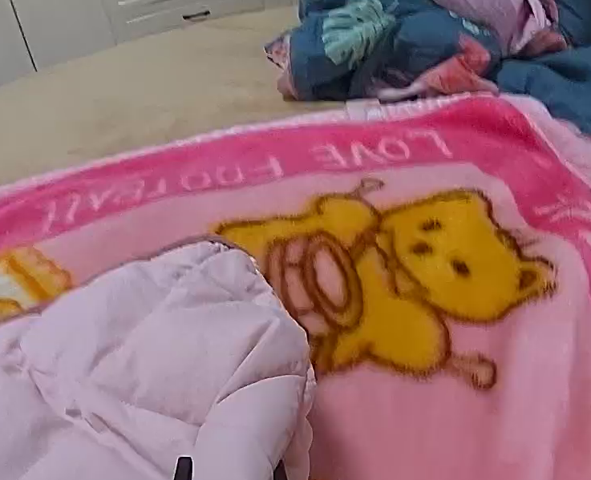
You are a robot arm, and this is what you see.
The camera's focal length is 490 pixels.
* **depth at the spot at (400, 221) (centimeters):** 34.1
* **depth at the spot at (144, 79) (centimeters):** 86.9
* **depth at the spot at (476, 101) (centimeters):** 49.4
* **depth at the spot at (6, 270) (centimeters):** 35.9
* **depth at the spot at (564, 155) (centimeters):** 41.1
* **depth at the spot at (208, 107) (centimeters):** 65.5
